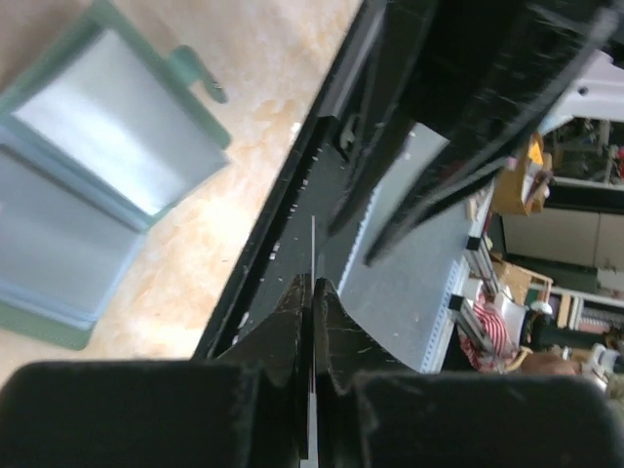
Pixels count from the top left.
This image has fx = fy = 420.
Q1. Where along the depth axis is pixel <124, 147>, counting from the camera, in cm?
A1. 22.2 centimetres

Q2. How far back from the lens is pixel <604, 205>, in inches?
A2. 158.6 inches

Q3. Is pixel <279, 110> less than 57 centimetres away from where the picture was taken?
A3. yes

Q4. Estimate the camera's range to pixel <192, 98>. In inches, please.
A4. 9.0 inches

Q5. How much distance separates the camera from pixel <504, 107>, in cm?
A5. 14.4 centimetres

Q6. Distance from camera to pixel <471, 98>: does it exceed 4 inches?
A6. yes

